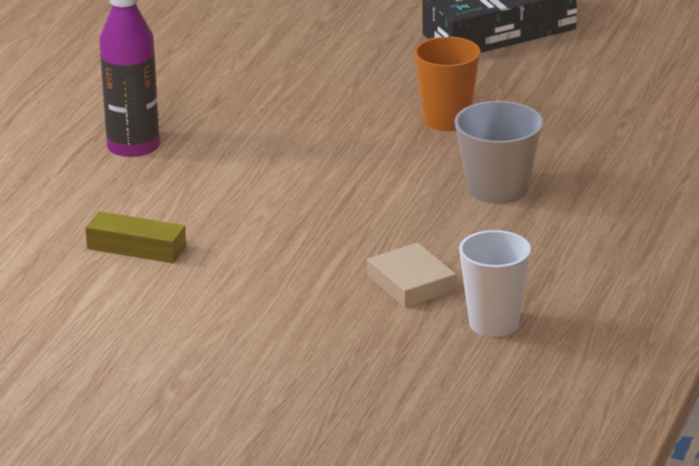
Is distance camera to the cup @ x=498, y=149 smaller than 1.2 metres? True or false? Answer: False
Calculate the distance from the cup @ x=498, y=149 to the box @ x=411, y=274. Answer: 0.19 metres
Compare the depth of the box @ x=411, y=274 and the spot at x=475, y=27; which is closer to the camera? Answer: The box @ x=411, y=274
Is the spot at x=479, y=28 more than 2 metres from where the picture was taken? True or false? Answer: True
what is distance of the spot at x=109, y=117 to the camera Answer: 2.97 metres
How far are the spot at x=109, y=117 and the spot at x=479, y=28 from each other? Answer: 0.46 metres
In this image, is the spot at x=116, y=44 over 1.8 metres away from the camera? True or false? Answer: True
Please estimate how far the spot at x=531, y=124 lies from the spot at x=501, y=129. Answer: 0.04 metres
